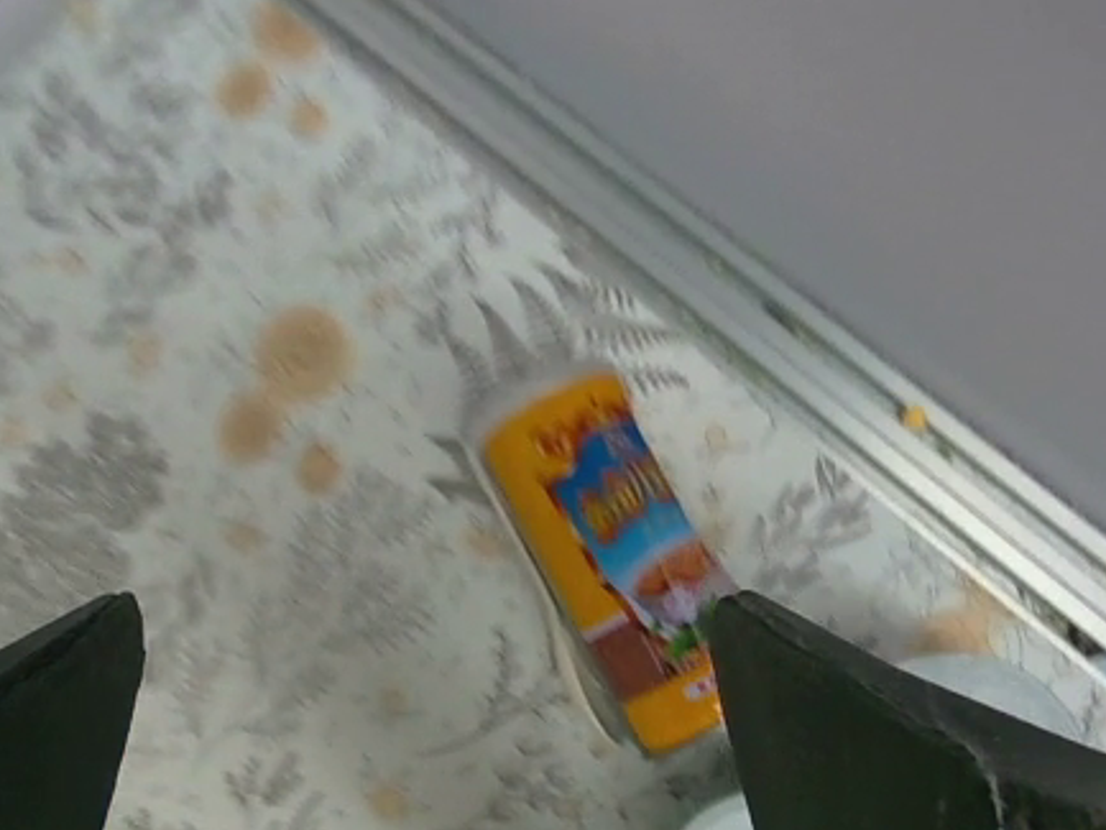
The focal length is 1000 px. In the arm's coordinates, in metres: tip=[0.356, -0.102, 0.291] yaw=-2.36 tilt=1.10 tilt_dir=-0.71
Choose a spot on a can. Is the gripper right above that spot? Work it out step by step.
Can: pixel (632, 578)
Spot straight below the gripper: (550, 676)
Offset right in the image ~ 0.034 m
Offset up in the image ~ 0.033 m
Image right, in the arm's axes = (cos(yaw), sin(yaw)) = (cos(-2.36), sin(-2.36)) = (-0.710, -0.704)
Image up, in the arm's axes = (-sin(yaw), cos(yaw)) = (0.704, -0.710)
Move = offset right * image right + offset up * image up = 0.034 * (-0.710, -0.704) + 0.033 * (0.704, -0.710) = (-0.001, -0.047) m
Goal = tip + move = (0.356, -0.102) + (-0.001, -0.047) = (0.355, -0.149) m
Distance to move = sqrt((-0.001)**2 + (-0.047)**2) = 0.047 m
Lined up (within 0.02 m)? 0.047 >= 0.02, so no
